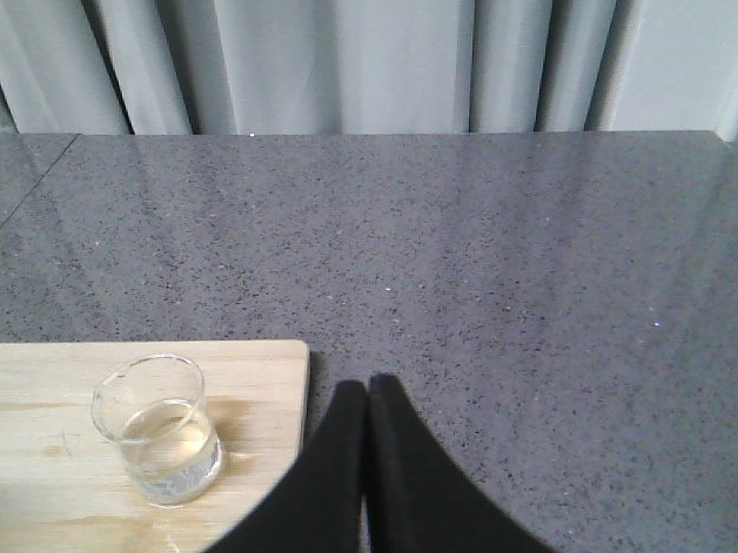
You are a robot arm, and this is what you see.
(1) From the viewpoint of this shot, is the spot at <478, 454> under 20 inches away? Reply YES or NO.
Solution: YES
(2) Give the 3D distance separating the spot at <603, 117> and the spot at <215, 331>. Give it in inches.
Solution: About 18.5 inches apart.
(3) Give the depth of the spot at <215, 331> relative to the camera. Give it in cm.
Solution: 40.3 centimetres from the camera.
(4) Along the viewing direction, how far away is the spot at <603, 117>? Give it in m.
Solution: 0.619 metres or so.
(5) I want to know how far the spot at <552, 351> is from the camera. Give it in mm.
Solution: I'd say 384 millimetres.
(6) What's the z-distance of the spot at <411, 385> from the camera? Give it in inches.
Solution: About 14.4 inches.
